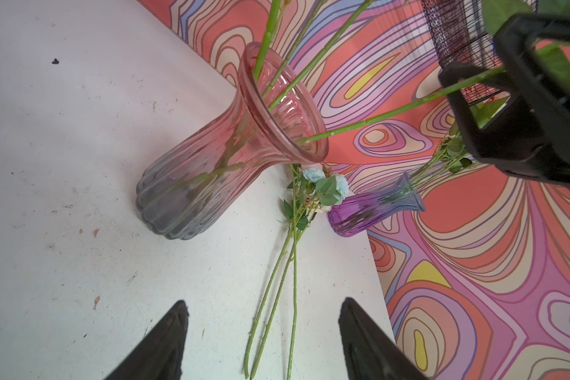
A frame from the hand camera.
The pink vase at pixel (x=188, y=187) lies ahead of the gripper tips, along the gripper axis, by 0.13 metres.
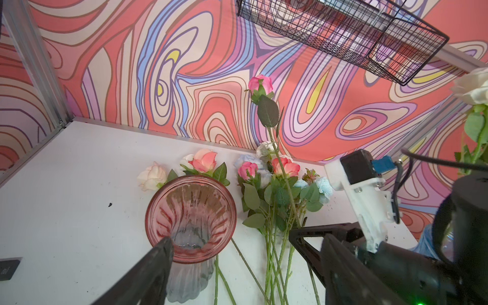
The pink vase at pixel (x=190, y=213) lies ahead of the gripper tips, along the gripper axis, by 0.12 metres.
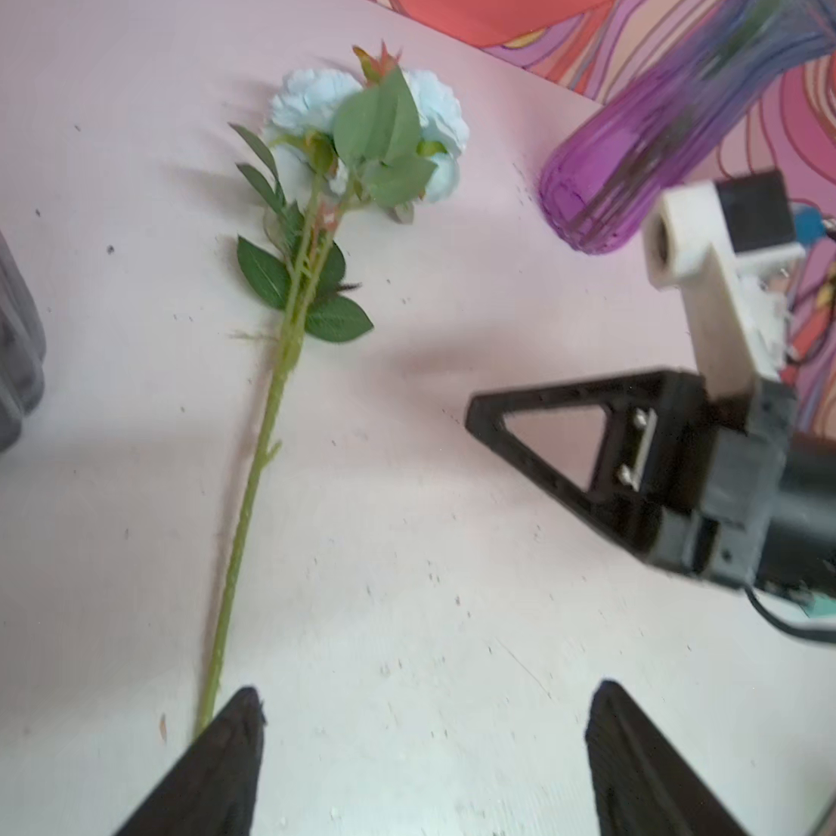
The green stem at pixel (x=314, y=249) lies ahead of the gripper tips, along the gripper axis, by 0.25 metres.
